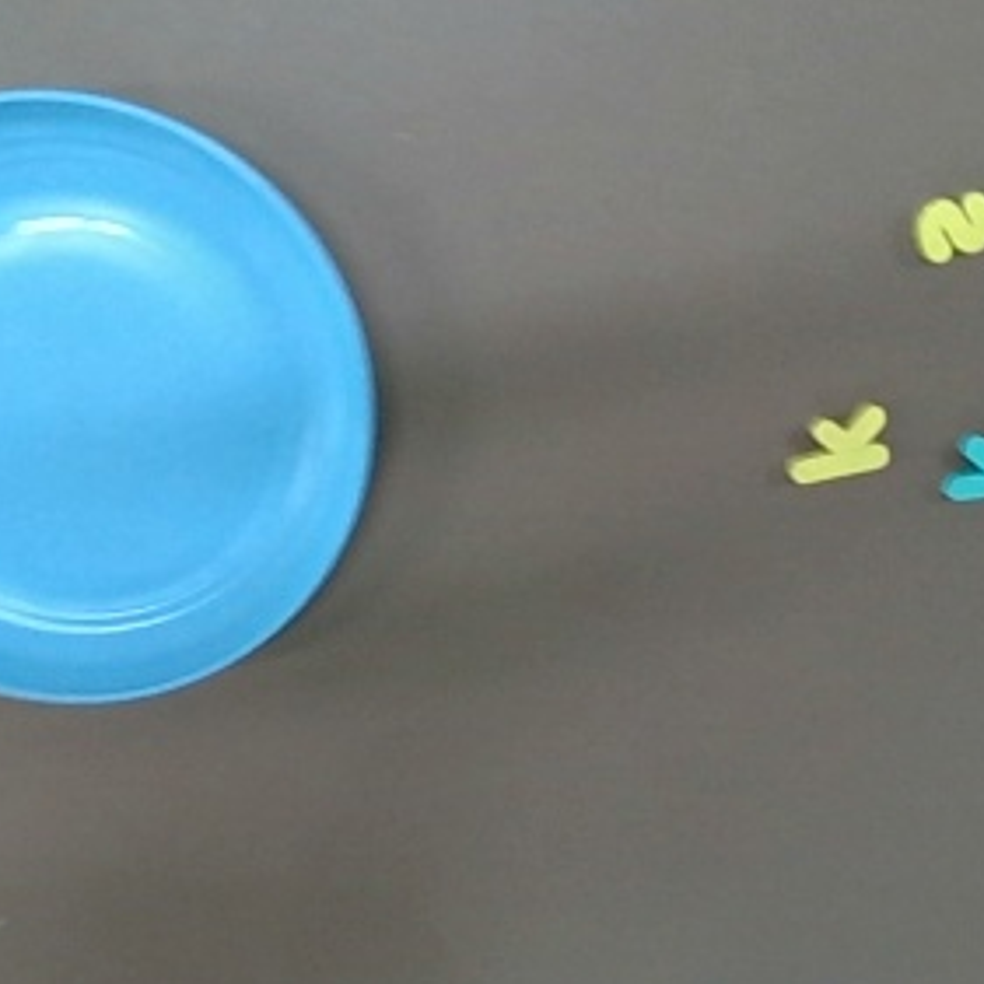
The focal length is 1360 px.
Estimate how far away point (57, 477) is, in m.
0.453
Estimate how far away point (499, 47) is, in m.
0.424
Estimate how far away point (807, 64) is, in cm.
42.8
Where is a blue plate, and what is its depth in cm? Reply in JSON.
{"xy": [61, 404], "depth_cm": 44.6}
